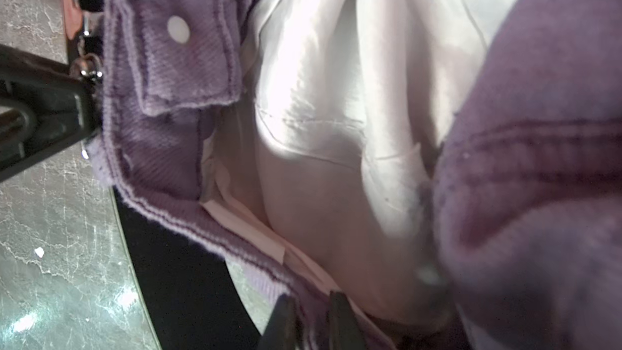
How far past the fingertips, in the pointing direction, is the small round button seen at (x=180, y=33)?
about 3.8 centimetres
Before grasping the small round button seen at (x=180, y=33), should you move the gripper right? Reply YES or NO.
NO
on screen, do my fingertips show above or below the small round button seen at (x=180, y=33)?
below
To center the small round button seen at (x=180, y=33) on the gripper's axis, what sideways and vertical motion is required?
left 3.9 centimetres, then up 6.6 centimetres
